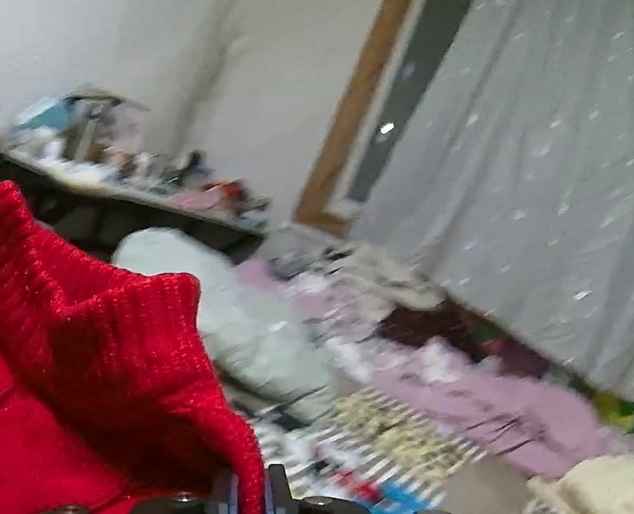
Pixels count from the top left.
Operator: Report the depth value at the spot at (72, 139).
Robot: 162 cm.
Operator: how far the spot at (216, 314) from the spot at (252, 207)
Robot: 120 cm.
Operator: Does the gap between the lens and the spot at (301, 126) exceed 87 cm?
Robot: Yes.
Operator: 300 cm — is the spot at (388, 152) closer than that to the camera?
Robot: Yes.
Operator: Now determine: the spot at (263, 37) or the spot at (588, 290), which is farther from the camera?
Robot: The spot at (263, 37).
